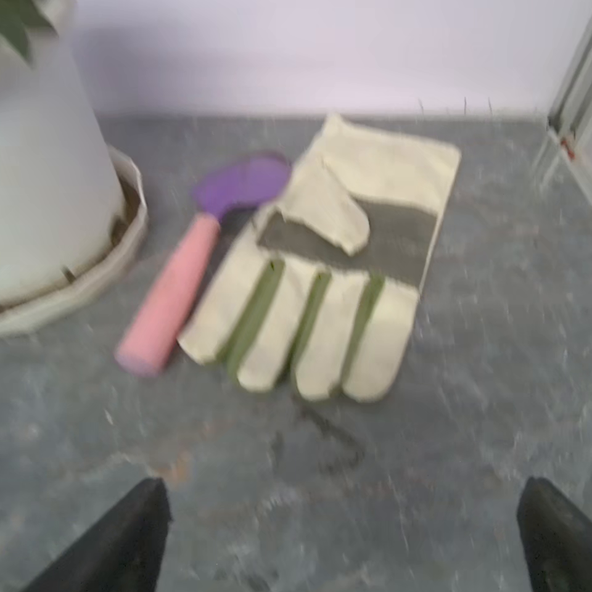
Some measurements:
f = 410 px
If we keep only the pixel columns to the right of the cream work glove's center, is the pink handle's center kept? -> no
Of the two sideways gaps around the pink handle, is the gap to the left border the smaller one? -> yes
